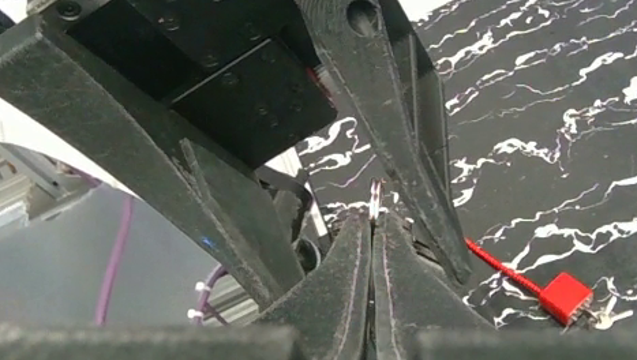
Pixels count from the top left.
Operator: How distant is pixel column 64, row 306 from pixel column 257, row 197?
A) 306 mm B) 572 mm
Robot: B) 572 mm
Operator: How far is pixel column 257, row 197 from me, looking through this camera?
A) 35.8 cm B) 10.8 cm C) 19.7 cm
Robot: C) 19.7 cm
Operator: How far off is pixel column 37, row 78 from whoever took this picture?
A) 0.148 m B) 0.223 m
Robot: A) 0.148 m
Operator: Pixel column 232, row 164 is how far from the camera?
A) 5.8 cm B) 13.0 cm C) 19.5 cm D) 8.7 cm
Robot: C) 19.5 cm
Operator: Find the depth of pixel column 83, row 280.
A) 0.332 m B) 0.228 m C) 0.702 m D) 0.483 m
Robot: C) 0.702 m
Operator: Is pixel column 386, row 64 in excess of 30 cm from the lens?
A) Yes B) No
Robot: B) No
